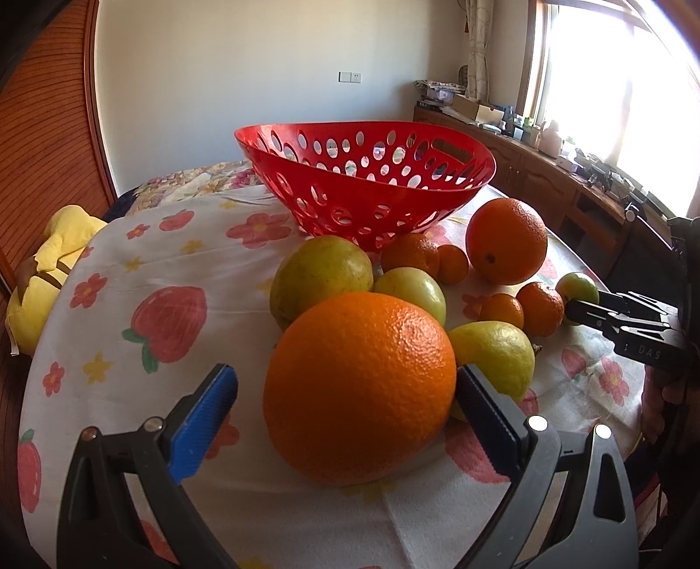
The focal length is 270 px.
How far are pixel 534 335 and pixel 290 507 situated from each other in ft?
0.694

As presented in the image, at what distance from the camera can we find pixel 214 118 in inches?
57.65

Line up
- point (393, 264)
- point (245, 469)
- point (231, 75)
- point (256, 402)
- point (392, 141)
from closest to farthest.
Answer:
point (245, 469) < point (256, 402) < point (393, 264) < point (392, 141) < point (231, 75)

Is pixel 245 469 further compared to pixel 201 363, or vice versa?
pixel 201 363

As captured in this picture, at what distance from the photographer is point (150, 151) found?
1.408 meters

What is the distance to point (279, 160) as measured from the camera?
0.144 metres

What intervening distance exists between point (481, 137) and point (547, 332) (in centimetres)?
165.5

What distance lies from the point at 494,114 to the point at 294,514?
199.1 cm

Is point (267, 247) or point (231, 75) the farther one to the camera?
point (231, 75)

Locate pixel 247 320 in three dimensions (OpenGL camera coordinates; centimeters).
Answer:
(-7.1, -2.1, -18.1)

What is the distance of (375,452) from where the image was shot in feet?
0.249

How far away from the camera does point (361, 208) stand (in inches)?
6.53

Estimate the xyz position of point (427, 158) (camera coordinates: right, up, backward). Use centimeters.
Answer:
(9.7, 16.1, -28.9)

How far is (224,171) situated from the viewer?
3.511 feet

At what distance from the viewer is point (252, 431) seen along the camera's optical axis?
0.126 metres

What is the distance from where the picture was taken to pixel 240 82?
1.338 m

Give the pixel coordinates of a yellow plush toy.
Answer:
(48, 263)

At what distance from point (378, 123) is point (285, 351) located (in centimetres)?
33.0

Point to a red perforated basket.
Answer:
(372, 175)
